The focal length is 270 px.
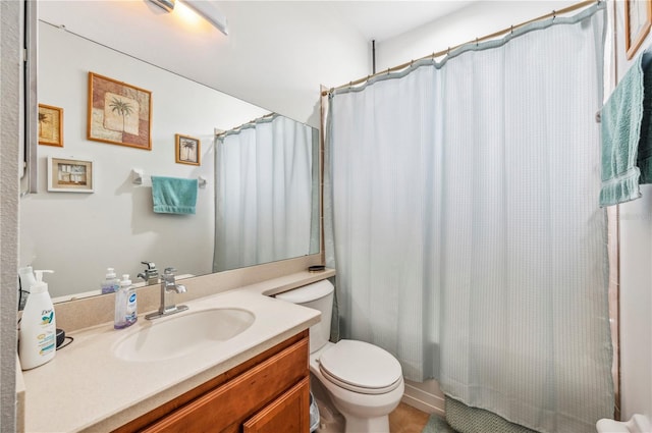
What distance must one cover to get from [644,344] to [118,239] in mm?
1859

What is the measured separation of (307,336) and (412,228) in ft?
2.93

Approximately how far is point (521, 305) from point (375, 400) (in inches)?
32.2

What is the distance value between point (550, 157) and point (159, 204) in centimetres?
174

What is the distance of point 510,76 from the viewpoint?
1331 mm

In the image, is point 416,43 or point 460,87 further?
point 416,43

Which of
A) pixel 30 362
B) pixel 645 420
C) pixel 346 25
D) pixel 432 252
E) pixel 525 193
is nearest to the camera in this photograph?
pixel 30 362

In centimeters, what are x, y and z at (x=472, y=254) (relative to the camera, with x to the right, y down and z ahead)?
(76, 20, 141)

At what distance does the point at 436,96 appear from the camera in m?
1.53

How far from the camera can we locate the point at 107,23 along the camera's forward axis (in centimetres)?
101

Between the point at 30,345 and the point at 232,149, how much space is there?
3.39ft

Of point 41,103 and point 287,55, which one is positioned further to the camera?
point 287,55

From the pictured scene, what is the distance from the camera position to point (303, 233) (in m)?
1.83

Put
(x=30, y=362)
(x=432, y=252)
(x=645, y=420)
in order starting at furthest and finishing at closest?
(x=432, y=252) → (x=645, y=420) → (x=30, y=362)

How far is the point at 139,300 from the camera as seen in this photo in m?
1.05

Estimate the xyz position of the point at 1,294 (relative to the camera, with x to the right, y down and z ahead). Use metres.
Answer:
(-0.34, 0.08, 0.28)

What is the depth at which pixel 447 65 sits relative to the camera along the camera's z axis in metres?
1.50

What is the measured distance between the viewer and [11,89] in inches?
11.8

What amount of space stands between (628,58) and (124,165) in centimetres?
188

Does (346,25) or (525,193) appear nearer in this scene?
(525,193)

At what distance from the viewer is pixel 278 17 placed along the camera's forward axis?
5.33ft

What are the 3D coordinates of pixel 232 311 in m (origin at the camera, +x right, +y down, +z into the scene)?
(-0.38, 0.39, 1.12)

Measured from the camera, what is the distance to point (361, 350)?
1486 mm
